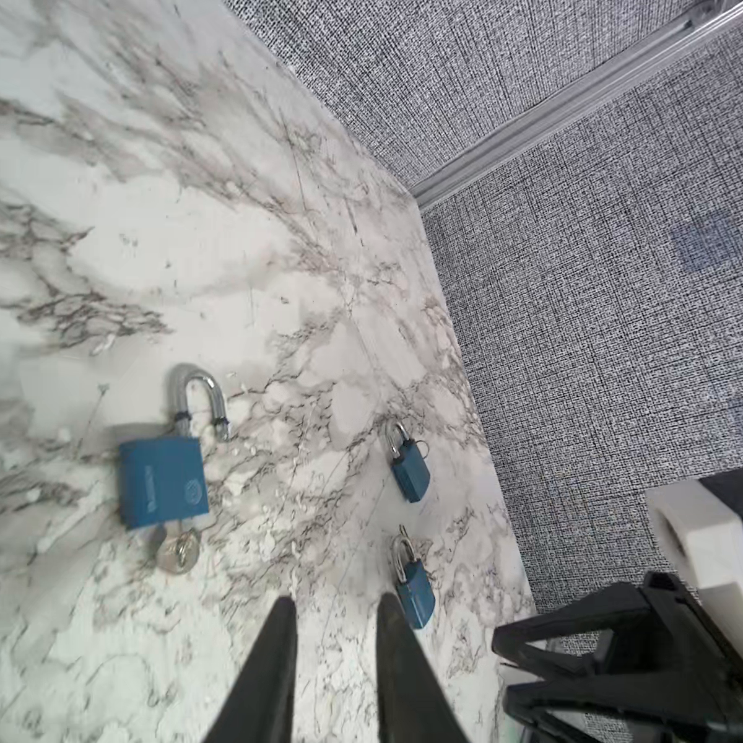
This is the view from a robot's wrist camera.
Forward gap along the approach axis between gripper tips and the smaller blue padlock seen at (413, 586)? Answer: 16.1 cm
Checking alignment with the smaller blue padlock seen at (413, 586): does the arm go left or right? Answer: right
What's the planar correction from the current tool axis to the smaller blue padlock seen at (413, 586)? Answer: 6.4 cm to the right and 19.2 cm down
